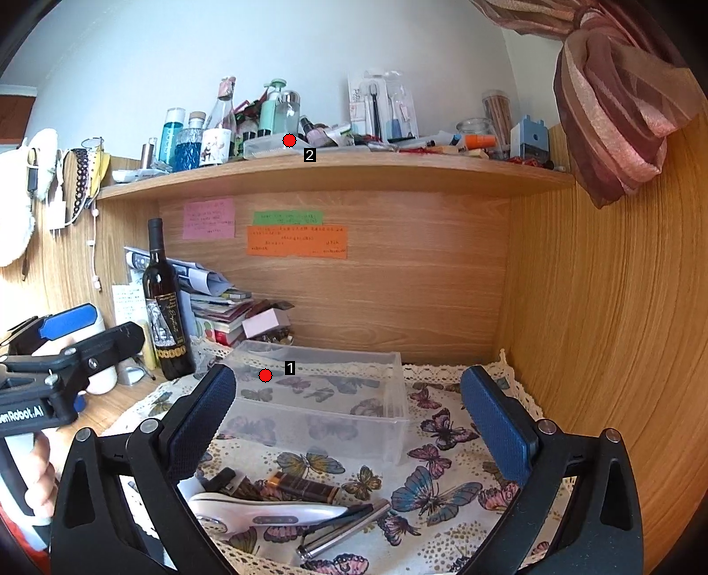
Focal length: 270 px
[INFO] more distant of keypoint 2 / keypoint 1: keypoint 1
